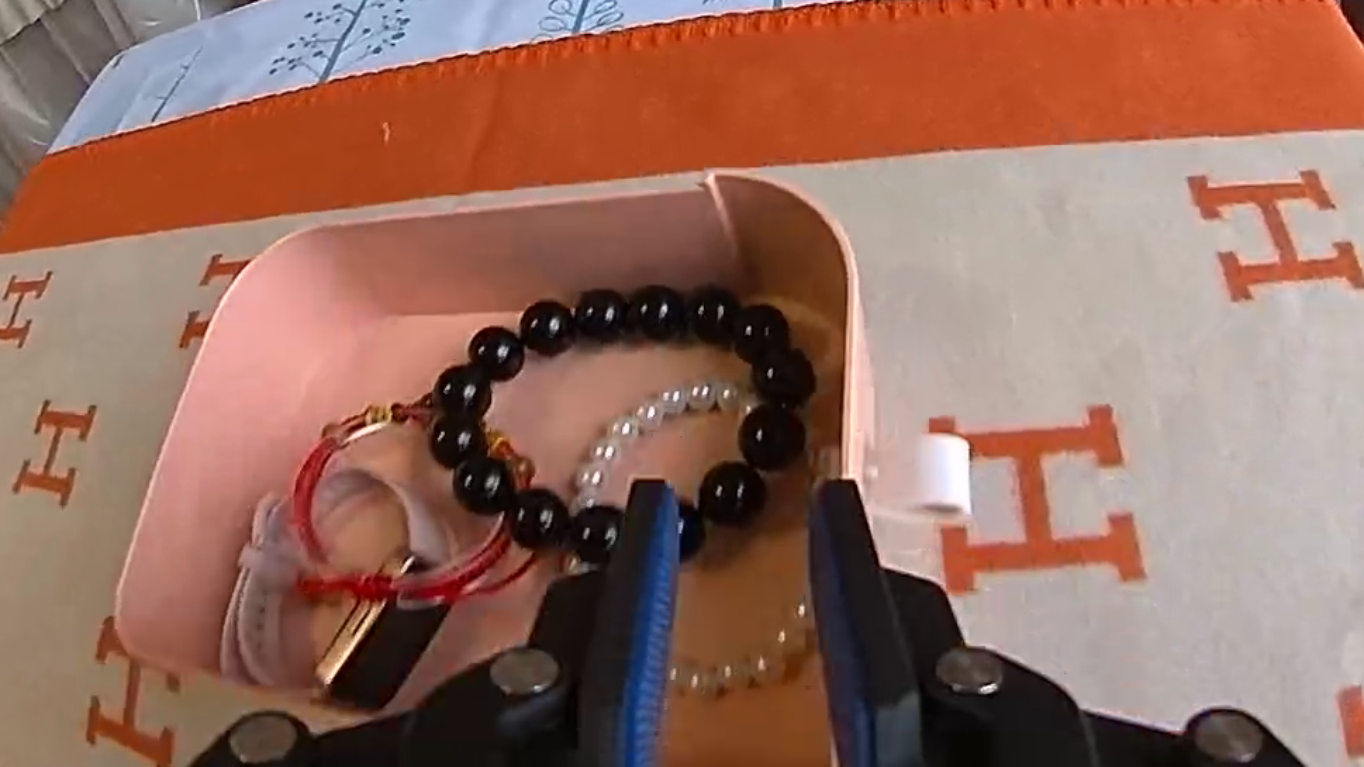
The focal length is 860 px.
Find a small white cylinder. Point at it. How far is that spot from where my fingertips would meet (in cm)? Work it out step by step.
Where the fingertips would meet: pixel (748, 517), depth ≈ 12.9 cm
Small white cylinder: pixel (943, 474), depth ≈ 16.4 cm
Forward = object depth - fingertip depth = 16.4 - 12.9 = 3.5 cm
Right of the fingertips ≈ 3.9 cm
Down from the fingertips ≈ 0.2 cm
Distance = √(forward² + right² + down²) = √(3.5² + 3.9² + 0.2²) = 5.2 cm
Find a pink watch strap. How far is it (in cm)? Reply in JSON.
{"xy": [275, 580], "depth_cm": 19.4}
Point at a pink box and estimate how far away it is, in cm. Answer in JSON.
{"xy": [204, 439], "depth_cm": 19.8}
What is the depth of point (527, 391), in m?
0.23
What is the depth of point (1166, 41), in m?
0.26
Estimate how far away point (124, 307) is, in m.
0.29
